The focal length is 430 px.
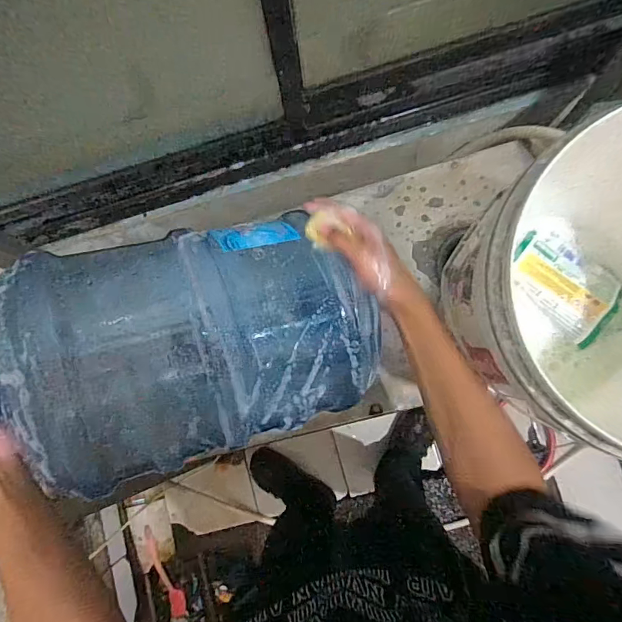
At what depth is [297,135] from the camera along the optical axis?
0.71 m

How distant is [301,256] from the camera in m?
0.46

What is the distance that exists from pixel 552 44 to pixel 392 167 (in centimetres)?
29.4

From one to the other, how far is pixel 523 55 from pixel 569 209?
281mm

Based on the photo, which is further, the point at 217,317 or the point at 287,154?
the point at 287,154

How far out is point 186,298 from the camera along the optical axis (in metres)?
0.40

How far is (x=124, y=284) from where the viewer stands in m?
0.39

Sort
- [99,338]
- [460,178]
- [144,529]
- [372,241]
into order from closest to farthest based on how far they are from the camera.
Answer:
[99,338]
[372,241]
[460,178]
[144,529]

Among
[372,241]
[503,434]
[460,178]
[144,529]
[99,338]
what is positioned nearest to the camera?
[99,338]

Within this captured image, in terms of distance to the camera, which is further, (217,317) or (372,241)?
(372,241)

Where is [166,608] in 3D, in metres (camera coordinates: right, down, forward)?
(-0.518, 1.057, 1.445)

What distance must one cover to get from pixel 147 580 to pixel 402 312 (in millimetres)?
1475

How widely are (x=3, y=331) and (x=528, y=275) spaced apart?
0.65 metres

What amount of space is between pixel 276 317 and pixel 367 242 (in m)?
0.12

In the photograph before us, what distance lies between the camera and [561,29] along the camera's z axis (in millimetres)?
707

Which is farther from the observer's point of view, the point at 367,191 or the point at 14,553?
the point at 367,191

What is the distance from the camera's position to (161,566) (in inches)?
55.61

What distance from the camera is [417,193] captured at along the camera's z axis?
0.73m

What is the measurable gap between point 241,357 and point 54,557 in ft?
0.87

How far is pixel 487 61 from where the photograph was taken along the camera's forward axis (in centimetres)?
73.1

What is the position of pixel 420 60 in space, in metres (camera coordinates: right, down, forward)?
(0.167, -0.391, 0.707)

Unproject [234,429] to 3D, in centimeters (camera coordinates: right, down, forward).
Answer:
(-8.0, 12.2, 42.9)

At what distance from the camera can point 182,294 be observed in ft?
1.31
